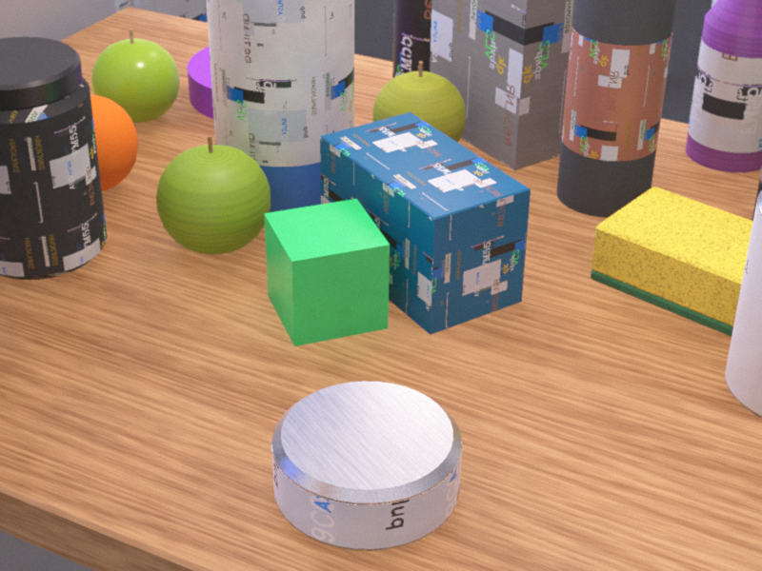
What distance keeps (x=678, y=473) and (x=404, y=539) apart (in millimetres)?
141

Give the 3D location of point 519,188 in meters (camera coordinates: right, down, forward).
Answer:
(0.074, -0.052, 0.700)

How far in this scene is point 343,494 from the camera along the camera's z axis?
0.55 metres

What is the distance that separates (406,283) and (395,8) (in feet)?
0.98

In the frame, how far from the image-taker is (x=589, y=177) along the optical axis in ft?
2.67

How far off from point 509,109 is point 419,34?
0.355 ft

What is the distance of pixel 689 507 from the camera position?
596 mm

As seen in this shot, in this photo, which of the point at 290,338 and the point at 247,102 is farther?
the point at 247,102

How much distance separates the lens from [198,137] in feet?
3.01

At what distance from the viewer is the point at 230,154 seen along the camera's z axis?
759 mm

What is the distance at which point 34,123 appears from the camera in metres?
0.70

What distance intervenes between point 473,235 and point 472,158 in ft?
0.19

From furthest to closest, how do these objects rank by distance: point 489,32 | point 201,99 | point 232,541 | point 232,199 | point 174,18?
point 174,18
point 201,99
point 489,32
point 232,199
point 232,541

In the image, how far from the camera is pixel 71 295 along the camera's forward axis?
2.433ft

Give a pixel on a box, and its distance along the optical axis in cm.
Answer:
[433,217], 67.3 cm

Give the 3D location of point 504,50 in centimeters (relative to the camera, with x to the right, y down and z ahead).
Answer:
(8.0, -15.2, 84.8)

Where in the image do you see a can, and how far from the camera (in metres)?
(367, 465), 0.564 metres

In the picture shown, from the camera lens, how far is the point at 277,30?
0.75 m

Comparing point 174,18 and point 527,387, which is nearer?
point 527,387
